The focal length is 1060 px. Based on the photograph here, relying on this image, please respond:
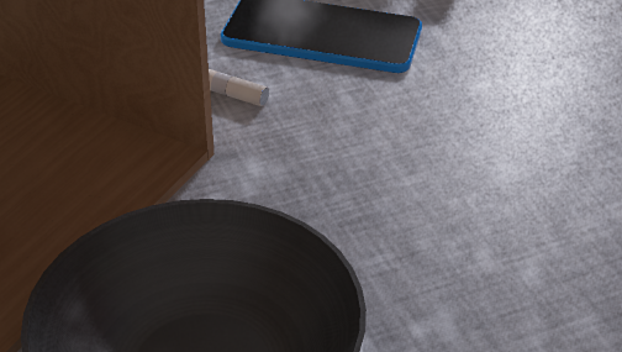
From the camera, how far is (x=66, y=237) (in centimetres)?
63.7

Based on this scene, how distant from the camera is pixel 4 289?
23.81 inches

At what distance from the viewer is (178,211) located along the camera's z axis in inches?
23.77

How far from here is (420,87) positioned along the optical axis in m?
0.770

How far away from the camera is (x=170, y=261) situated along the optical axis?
0.605 meters

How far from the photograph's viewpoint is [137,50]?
0.677 metres

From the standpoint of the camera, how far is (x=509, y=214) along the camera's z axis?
26.26 inches

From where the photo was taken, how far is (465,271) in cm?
62.8

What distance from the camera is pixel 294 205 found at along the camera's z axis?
0.671m
